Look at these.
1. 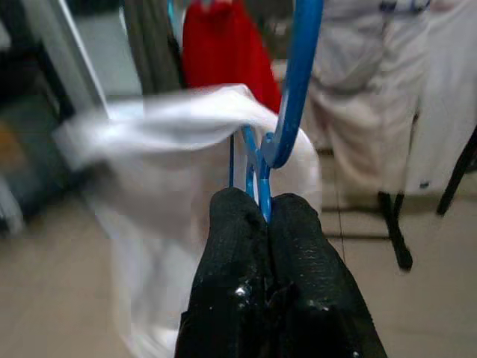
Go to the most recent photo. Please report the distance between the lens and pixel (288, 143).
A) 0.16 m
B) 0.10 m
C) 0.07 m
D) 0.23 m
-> C
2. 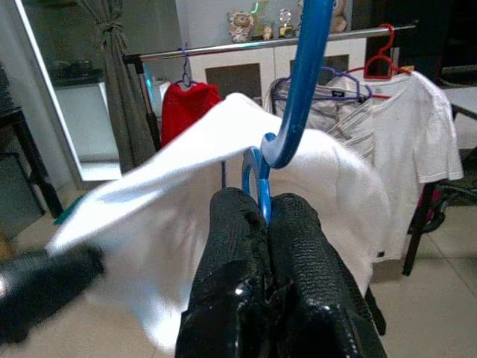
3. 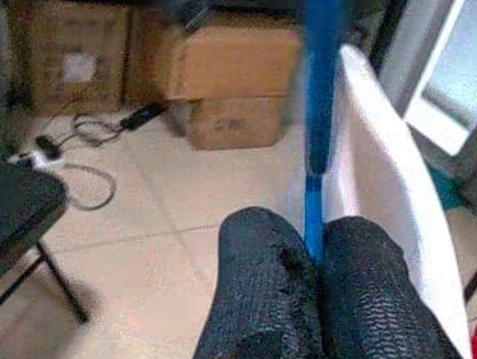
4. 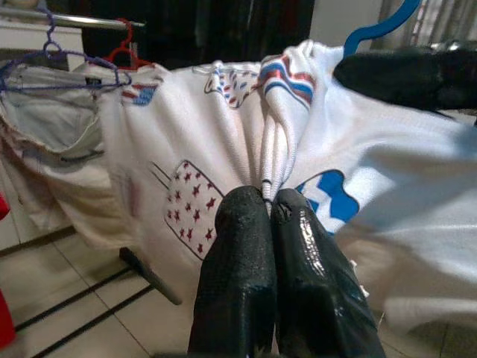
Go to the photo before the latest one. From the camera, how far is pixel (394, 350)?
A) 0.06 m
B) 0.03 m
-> A
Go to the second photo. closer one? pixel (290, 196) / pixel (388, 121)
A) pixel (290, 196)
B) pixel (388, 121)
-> A
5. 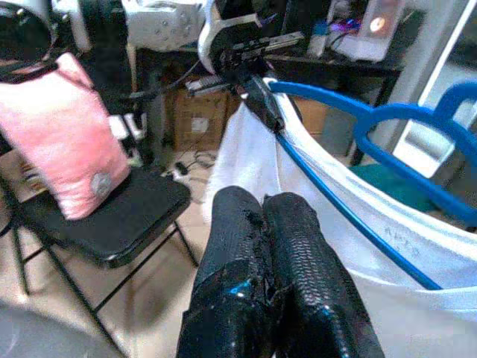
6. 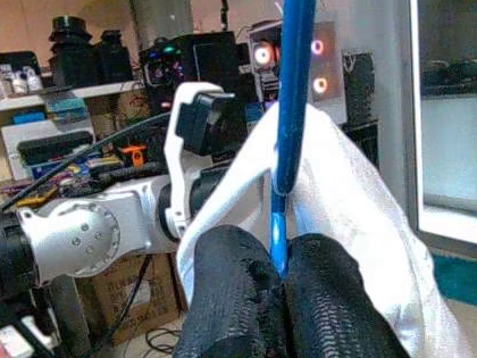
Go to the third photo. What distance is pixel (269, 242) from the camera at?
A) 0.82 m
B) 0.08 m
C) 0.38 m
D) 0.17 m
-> B
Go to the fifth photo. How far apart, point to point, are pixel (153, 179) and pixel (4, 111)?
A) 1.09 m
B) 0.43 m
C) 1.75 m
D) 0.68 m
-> B
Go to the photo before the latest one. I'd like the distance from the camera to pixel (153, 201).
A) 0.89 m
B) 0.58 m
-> A
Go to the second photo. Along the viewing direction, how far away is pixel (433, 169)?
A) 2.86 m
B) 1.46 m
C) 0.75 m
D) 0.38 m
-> C
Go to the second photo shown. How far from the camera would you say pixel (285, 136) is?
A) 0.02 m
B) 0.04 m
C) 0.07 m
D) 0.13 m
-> C
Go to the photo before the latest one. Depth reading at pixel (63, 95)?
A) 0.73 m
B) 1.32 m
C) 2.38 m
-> A
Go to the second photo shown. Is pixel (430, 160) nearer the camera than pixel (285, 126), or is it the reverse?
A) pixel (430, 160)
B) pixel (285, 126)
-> B
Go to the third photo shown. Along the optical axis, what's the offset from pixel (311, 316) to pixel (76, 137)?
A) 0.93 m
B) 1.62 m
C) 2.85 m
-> B
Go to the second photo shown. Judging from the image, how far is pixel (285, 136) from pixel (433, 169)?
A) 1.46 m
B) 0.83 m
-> B
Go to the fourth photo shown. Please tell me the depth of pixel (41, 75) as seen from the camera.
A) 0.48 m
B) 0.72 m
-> B
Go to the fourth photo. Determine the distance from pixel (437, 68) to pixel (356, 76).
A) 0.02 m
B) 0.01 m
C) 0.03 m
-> C
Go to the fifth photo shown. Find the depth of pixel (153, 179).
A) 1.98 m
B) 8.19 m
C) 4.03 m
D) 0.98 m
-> D
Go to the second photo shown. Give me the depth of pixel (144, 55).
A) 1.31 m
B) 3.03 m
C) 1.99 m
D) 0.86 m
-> D
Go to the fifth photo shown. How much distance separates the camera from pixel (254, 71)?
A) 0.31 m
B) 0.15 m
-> A
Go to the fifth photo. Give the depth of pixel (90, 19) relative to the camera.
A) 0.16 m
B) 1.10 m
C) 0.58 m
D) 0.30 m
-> D
